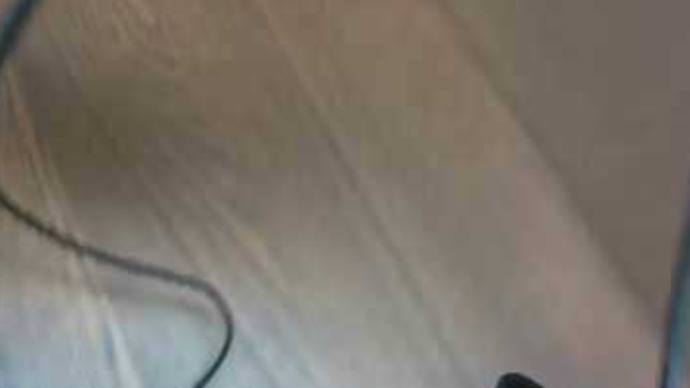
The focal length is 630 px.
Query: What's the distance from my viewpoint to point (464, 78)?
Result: 57.5 cm
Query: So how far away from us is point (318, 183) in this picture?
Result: 49.3 cm
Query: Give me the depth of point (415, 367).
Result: 46.3 cm
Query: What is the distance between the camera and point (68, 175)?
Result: 43.3 cm
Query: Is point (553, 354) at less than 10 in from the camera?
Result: no
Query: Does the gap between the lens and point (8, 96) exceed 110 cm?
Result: no
